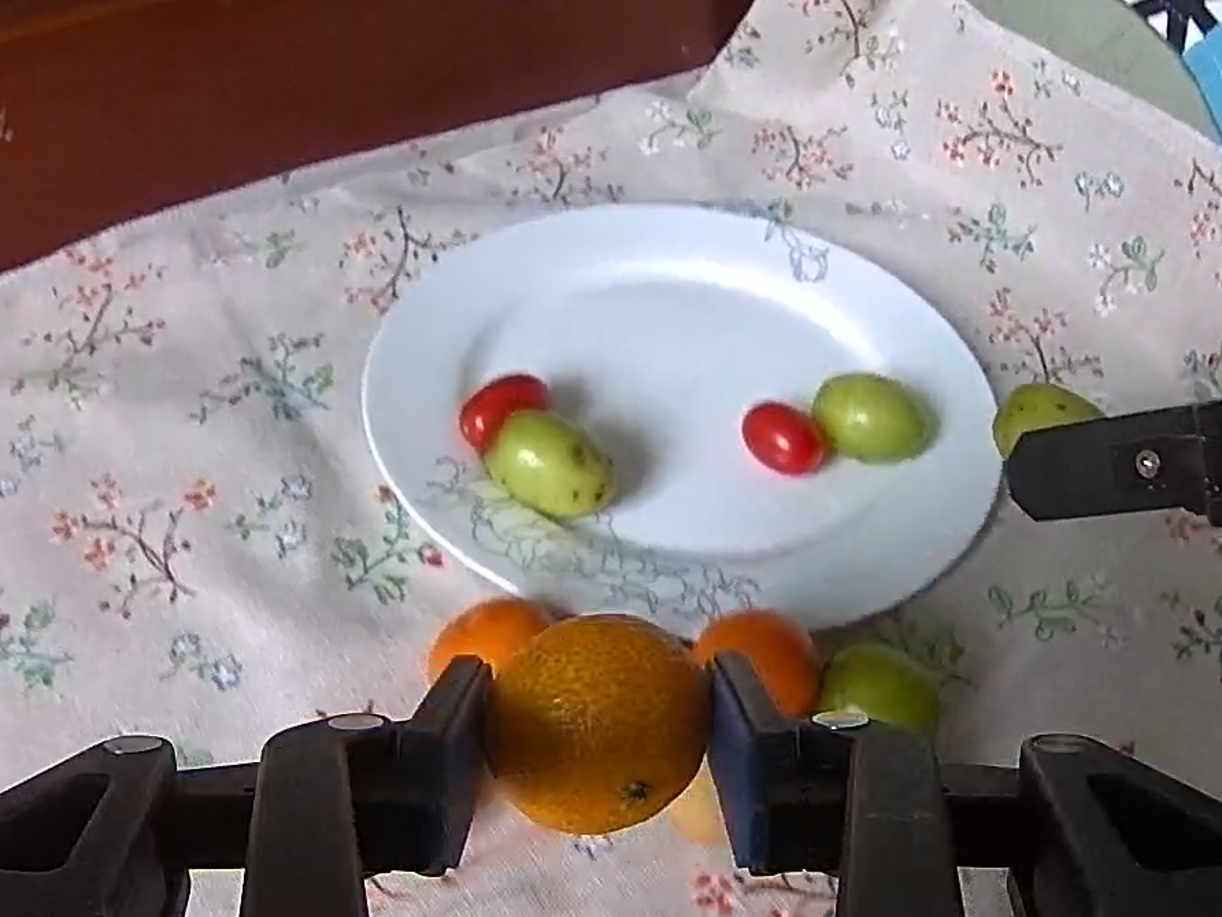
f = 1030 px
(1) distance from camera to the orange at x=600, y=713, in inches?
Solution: 5.2 inches.
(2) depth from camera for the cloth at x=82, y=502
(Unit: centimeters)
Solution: 29.2 centimeters.
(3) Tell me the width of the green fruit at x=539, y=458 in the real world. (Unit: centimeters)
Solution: 3.6 centimeters.
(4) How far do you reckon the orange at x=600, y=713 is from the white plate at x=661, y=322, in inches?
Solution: 9.8 inches.
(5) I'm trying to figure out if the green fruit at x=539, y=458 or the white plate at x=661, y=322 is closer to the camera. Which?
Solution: The green fruit.
